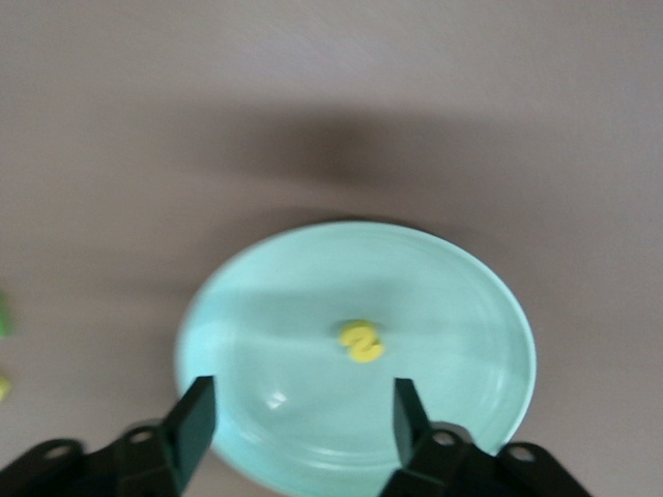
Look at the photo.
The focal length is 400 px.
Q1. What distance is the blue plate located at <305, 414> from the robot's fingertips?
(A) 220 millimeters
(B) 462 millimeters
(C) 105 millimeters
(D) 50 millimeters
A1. (C) 105 millimeters

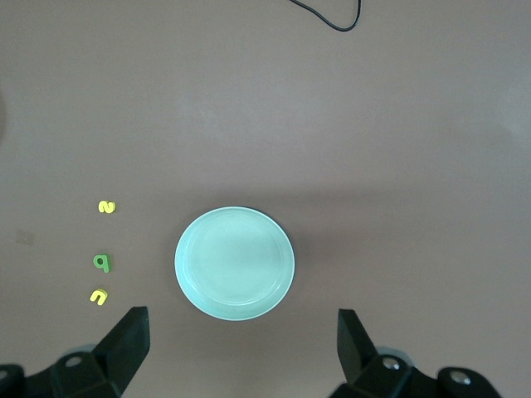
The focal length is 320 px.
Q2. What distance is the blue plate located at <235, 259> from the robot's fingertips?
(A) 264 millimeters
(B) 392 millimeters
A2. (B) 392 millimeters

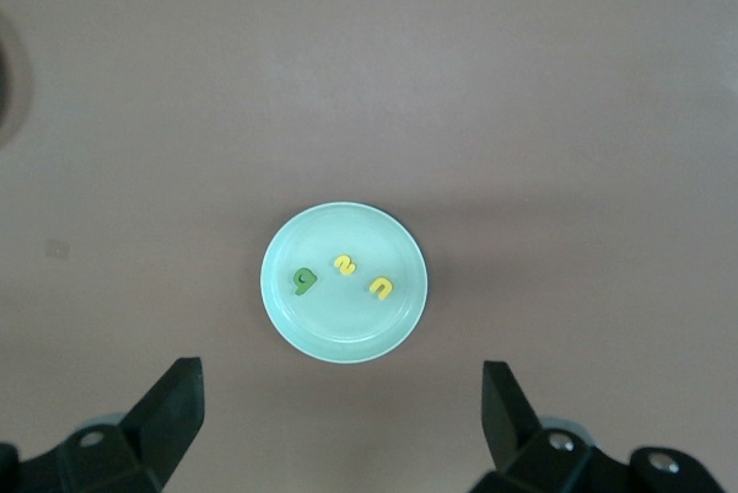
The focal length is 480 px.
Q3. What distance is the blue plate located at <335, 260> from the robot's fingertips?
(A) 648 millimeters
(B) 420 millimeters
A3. (B) 420 millimeters

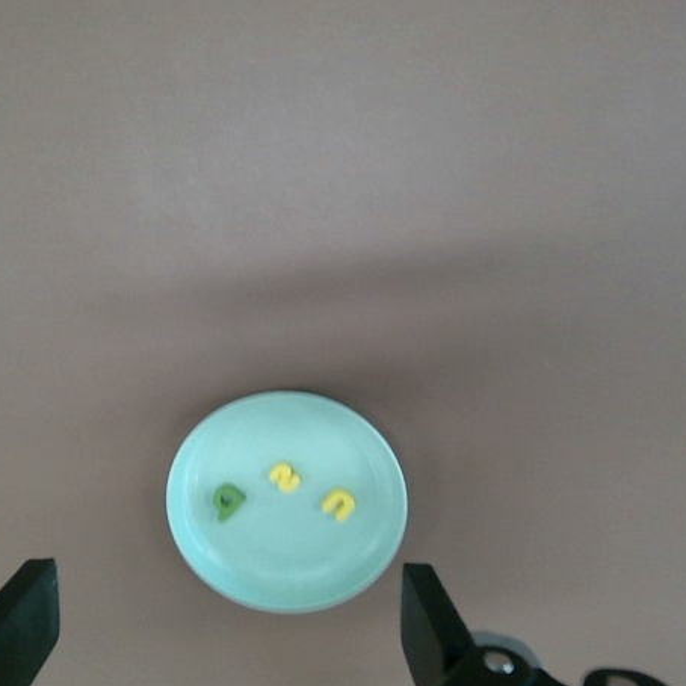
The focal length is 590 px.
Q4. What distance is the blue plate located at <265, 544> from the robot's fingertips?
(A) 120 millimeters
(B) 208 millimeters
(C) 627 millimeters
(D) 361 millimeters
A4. (D) 361 millimeters

